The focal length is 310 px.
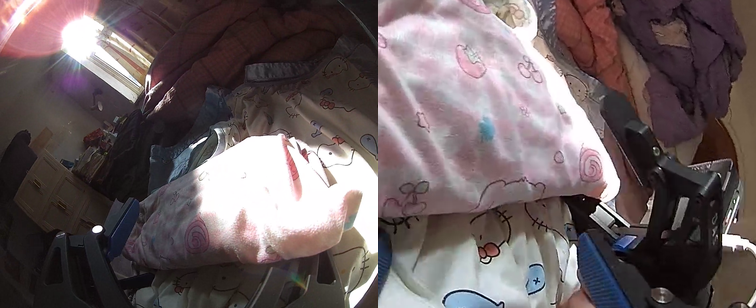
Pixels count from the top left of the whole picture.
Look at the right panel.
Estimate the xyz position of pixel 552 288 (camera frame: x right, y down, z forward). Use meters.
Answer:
(-0.005, 0.089, 0.192)

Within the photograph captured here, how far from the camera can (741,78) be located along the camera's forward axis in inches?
50.75

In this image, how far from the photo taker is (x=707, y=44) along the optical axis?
663 mm

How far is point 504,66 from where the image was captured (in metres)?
0.159

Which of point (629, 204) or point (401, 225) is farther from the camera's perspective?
point (629, 204)

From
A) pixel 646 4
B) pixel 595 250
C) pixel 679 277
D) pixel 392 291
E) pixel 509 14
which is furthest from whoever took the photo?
pixel 646 4

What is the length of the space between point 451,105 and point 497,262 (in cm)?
9.1

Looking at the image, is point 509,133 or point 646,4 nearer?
point 509,133

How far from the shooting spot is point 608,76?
60.5 centimetres

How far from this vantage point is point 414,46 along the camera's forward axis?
10.5 centimetres

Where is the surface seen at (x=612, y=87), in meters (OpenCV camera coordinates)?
(0.097, -0.134, 0.616)

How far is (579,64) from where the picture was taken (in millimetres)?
579

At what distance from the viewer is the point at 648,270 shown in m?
0.193

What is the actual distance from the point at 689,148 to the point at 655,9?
0.359 metres

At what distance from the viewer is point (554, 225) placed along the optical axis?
22.3 cm

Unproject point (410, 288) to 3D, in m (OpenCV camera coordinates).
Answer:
(-0.057, 0.053, 0.098)

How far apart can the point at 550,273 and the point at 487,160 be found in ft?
0.334

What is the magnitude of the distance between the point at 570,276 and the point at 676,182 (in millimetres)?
116

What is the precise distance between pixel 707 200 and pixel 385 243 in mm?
140

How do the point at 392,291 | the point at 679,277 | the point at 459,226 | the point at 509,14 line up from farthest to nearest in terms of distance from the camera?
the point at 509,14 > the point at 679,277 > the point at 459,226 > the point at 392,291

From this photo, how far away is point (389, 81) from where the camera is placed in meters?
0.090

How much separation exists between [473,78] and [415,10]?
41mm

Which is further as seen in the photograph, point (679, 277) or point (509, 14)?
point (509, 14)
